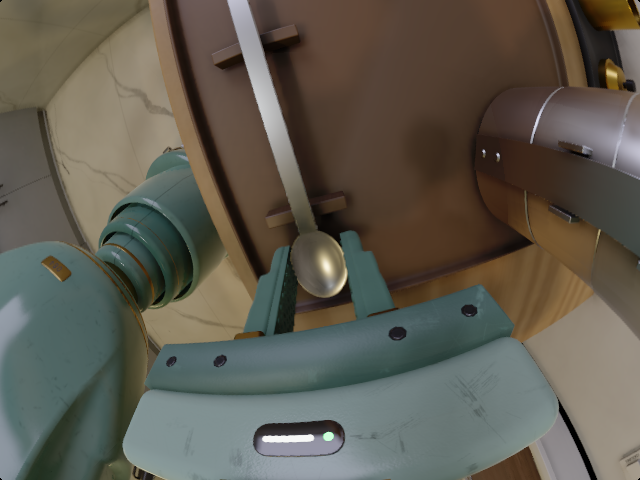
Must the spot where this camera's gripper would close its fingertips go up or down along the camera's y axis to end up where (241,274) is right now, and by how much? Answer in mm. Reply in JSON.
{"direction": "down", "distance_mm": 19}

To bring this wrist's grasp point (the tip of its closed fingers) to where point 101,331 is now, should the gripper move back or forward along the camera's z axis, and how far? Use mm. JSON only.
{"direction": "forward", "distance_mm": 40}

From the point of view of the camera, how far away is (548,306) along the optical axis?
22.3 cm

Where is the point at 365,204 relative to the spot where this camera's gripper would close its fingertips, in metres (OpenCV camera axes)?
(0.031, -0.031, 0.001)

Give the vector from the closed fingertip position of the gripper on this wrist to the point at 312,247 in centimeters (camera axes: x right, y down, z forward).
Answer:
(-0.3, -0.4, -1.3)

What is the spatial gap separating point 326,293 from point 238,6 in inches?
6.88

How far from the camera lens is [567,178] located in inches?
2.31

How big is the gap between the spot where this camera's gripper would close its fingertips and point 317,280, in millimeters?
18

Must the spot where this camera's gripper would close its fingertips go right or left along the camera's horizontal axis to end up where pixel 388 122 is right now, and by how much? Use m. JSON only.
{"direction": "right", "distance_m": 0.043}

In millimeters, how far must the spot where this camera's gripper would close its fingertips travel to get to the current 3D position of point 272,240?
35

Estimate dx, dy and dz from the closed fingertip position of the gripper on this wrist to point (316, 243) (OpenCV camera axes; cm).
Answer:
(-0.1, -0.6, -1.5)

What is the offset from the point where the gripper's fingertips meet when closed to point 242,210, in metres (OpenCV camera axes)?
(-0.051, -0.028, 0.001)

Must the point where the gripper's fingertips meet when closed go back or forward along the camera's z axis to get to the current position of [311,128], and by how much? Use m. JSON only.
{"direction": "back", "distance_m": 0.021}

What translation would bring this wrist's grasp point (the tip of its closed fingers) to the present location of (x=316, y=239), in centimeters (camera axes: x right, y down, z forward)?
(-0.1, -0.8, -1.7)

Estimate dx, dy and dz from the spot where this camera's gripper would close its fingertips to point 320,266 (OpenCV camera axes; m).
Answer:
(0.001, 0.008, -0.005)

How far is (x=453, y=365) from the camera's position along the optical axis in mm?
42

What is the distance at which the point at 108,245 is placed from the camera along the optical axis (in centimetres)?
36.0

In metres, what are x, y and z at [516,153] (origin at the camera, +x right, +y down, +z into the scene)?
(0.101, -0.044, 0.089)
